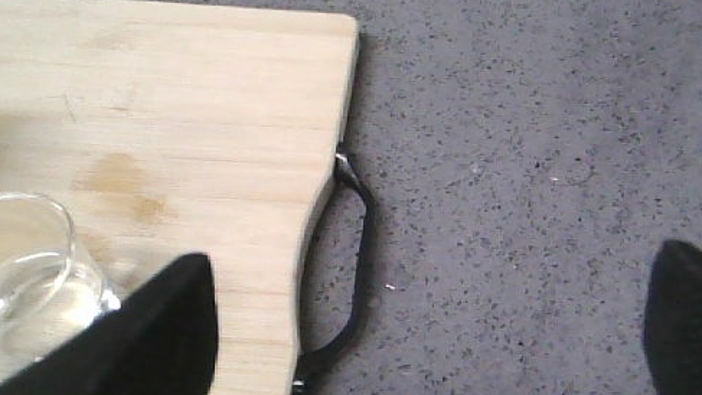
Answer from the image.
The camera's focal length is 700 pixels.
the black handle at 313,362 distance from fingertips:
17 cm
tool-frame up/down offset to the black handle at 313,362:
down by 11 cm
